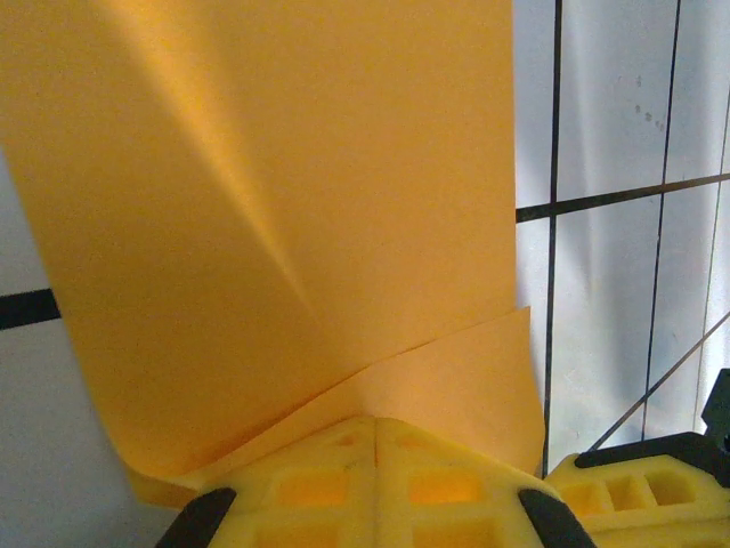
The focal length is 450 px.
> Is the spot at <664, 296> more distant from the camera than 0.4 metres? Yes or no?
No
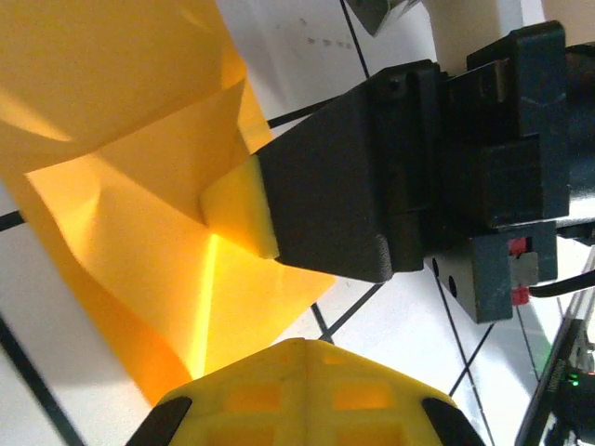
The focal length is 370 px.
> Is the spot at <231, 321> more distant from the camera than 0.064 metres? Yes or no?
Yes
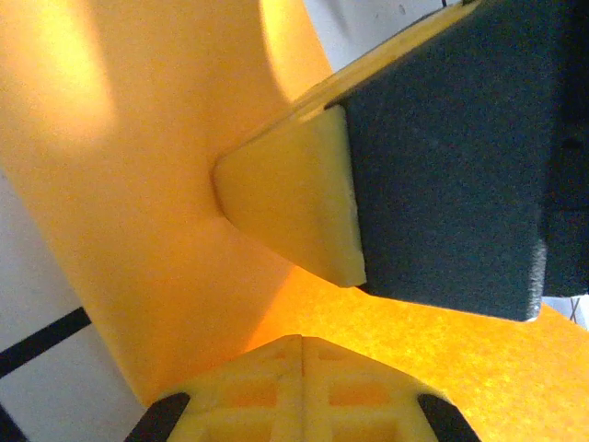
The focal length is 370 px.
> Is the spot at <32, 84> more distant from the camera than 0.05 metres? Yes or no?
Yes
